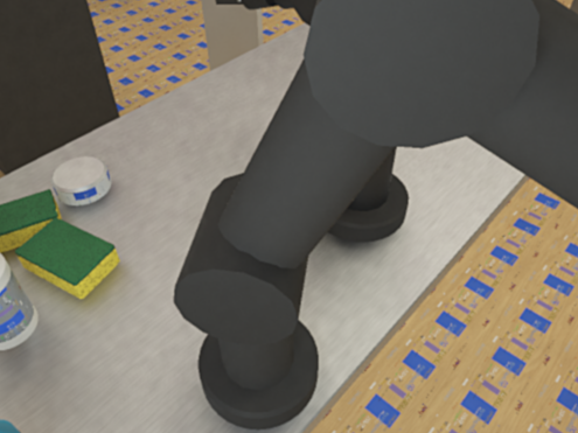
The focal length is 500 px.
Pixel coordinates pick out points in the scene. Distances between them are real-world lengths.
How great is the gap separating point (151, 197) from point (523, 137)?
616 millimetres

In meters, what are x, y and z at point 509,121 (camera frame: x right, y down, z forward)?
(0.104, -0.045, 0.239)

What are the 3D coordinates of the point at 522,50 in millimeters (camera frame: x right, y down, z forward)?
(98, -70, 211)

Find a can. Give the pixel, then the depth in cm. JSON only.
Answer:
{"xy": [81, 181], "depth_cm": 74.0}

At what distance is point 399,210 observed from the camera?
0.693 m

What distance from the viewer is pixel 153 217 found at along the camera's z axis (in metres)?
0.734

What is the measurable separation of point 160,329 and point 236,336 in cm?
22.2

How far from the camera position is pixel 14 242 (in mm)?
684

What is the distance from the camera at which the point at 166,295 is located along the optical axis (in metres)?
0.636

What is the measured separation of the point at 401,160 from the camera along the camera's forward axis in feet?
2.705

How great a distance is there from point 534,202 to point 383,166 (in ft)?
5.184

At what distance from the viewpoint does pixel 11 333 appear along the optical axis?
570mm

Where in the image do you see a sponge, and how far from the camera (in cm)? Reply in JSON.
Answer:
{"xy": [68, 257], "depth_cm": 63.7}

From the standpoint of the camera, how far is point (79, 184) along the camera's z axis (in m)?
0.734

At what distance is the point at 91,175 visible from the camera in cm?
74.9

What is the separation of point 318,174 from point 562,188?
127 millimetres
